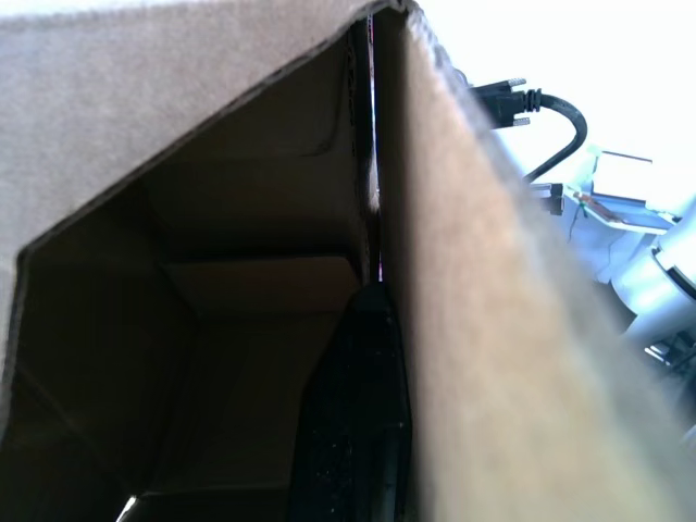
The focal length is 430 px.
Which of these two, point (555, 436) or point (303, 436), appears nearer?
point (555, 436)

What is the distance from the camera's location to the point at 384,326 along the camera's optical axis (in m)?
0.076

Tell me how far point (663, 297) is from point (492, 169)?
0.337 m

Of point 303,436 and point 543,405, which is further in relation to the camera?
point 303,436

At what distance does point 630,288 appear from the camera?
322 mm

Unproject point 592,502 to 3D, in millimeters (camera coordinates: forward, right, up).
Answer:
(43, 25, -25)

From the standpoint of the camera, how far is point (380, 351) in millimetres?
71

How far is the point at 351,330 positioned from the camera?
75mm

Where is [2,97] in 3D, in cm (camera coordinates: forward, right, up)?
(5.7, -4.7, 2.2)

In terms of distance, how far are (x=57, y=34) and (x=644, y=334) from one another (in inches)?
15.10

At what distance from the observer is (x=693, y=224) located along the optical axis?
289 mm

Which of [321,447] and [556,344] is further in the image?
[321,447]

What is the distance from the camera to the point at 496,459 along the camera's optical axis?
1.92 inches

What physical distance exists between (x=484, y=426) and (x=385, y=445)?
1.5cm

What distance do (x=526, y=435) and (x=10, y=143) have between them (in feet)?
0.243

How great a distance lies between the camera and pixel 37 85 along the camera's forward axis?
0.187 feet

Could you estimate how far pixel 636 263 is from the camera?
32.5 cm

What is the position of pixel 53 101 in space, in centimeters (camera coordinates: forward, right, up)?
(5.7, -4.0, 2.2)

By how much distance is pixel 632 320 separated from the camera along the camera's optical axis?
32.0 cm
